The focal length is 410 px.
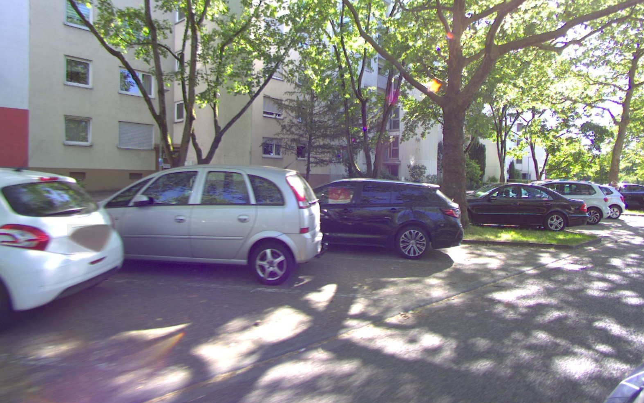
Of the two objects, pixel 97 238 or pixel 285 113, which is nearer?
pixel 97 238

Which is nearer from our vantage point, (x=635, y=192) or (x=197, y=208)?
(x=197, y=208)

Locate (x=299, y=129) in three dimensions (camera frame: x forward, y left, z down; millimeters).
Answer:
(30589, 1709, -5313)

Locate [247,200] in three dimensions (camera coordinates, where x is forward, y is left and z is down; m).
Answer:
(5.61, 1.04, -0.02)

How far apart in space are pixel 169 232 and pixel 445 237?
487cm

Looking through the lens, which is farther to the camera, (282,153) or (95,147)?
(282,153)

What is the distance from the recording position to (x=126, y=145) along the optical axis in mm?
21050

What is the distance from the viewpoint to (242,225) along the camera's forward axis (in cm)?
562

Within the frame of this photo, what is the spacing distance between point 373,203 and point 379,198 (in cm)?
24

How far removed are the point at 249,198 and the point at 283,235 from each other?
70 centimetres

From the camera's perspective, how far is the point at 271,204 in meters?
5.62

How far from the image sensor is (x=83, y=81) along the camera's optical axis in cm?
1948

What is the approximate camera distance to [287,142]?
1171 inches

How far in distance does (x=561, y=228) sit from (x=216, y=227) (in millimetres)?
11038

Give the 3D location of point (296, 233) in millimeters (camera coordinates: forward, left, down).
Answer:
(5623, 353, 425)

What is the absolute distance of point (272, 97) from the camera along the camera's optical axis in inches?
1028

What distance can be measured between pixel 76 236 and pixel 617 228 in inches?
626

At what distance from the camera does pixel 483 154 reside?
47.8 metres

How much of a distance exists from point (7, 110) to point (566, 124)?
142 feet

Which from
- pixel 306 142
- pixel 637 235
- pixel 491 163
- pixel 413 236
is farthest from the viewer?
pixel 491 163

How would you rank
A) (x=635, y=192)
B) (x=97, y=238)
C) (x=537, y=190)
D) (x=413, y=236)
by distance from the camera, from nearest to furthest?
(x=97, y=238), (x=413, y=236), (x=537, y=190), (x=635, y=192)

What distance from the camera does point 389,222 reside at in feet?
25.7

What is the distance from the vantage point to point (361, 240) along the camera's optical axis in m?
7.93
